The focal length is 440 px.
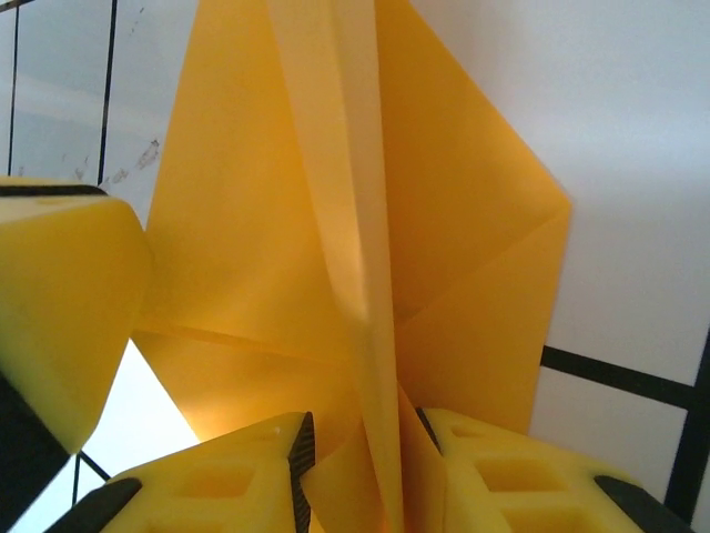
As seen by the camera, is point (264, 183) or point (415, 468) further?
point (264, 183)

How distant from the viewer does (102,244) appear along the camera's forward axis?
72 mm

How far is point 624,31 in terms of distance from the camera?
0.073 metres

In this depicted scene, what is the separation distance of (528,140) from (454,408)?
0.180ft

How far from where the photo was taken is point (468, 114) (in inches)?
3.43

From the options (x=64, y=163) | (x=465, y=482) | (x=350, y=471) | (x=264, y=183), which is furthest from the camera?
(x=64, y=163)

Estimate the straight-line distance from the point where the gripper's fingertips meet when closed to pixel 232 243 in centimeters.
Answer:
6.5

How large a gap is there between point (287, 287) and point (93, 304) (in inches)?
2.13

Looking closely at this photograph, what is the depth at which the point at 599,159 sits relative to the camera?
0.249ft

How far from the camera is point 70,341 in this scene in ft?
0.202

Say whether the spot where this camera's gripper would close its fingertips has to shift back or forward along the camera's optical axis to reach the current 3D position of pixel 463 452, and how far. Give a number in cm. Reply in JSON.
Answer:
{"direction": "back", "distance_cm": 2.3}

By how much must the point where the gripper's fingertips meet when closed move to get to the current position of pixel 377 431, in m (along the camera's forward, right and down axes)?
(-0.021, 0.002, -0.008)

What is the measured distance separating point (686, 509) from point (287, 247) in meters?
0.096

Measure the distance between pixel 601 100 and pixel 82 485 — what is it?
234mm

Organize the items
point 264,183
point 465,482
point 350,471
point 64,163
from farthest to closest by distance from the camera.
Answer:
point 64,163
point 264,183
point 350,471
point 465,482

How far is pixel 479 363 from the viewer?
87 mm

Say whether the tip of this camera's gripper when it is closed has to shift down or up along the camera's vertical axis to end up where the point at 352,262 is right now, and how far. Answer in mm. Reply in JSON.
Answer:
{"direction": "up", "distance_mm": 36}

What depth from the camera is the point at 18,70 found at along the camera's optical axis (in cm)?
22.3

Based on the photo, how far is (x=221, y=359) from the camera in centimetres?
13.0

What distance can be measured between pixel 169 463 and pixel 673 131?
9.6 cm

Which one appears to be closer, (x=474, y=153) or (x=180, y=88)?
(x=474, y=153)

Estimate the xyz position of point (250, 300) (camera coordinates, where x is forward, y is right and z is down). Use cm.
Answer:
(12.3, -2.9, 0.8)

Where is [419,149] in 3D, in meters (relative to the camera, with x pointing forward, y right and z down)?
(0.092, 0.014, -0.026)

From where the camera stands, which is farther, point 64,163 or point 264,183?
point 64,163

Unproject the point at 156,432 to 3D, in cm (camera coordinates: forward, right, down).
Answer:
(15.6, -7.1, 5.8)

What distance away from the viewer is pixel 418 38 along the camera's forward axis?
0.093 meters

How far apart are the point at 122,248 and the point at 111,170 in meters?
0.114
